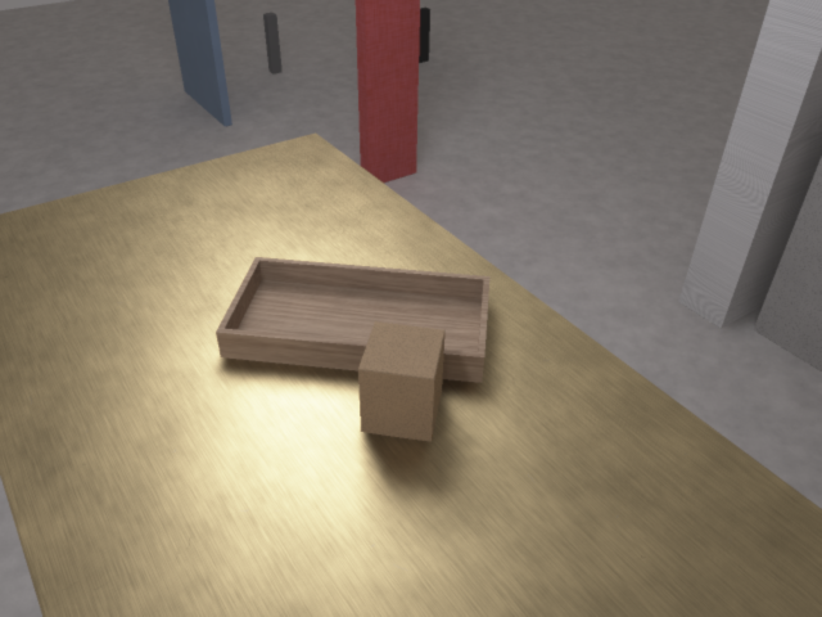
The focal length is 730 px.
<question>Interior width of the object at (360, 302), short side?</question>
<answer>Approximately 4.6 inches.</answer>
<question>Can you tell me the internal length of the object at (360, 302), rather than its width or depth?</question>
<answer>Approximately 9.5 inches.</answer>
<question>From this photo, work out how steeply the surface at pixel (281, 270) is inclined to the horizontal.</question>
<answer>Approximately 90°.</answer>
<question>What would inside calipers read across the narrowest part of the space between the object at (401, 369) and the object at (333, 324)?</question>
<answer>Approximately 0.5 inches.</answer>
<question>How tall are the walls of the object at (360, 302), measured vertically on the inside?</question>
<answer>Approximately 1.0 inches.</answer>
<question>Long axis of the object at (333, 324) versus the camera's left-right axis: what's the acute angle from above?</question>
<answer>Approximately 7°.</answer>
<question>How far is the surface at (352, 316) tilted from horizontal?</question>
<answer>Approximately 0°.</answer>
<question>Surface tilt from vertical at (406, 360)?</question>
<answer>Approximately 90°.</answer>
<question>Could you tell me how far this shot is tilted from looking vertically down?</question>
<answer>Approximately 52°.</answer>
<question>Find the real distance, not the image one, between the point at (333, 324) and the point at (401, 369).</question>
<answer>Approximately 6.7 inches.</answer>
